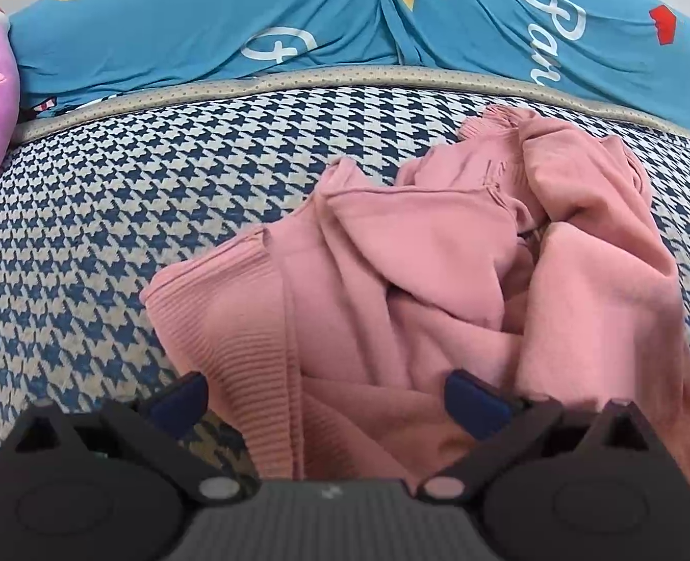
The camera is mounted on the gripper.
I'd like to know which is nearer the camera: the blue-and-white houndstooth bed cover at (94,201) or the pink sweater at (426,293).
Going with the pink sweater.
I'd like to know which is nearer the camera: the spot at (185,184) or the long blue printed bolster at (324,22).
Going with the spot at (185,184).
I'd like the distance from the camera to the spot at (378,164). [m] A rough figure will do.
Around 0.24m.
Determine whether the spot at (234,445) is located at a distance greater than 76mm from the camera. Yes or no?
yes
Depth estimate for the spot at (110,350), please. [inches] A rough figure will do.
Looks like 7in.
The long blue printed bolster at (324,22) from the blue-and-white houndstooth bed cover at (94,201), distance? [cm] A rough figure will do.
Around 26cm, point to point.
